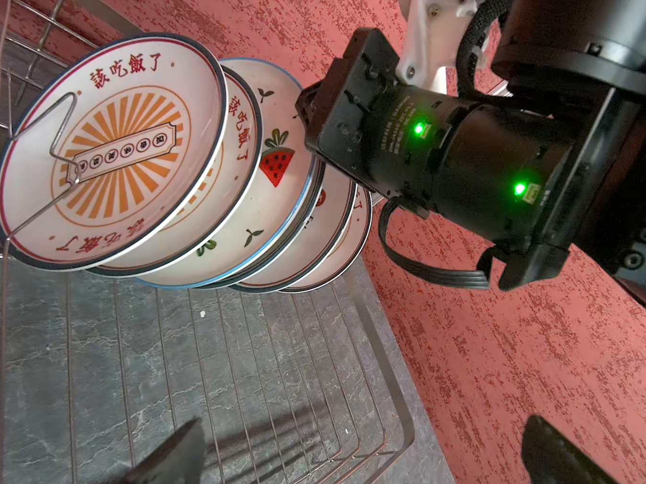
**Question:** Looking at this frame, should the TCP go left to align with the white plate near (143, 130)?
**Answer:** Yes

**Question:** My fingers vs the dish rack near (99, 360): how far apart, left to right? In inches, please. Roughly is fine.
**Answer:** Looks like 8 inches left.

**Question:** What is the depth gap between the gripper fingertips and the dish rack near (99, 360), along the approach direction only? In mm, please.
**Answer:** 117 millimetres ahead.

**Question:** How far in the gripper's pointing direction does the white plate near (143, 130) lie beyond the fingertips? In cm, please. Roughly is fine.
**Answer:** Roughly 18 centimetres.

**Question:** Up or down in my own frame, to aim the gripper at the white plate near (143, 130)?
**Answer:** Shift up.

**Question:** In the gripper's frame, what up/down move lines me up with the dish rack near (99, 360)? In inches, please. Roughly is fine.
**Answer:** Go 3 inches down.

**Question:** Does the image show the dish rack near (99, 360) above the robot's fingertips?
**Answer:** Yes.

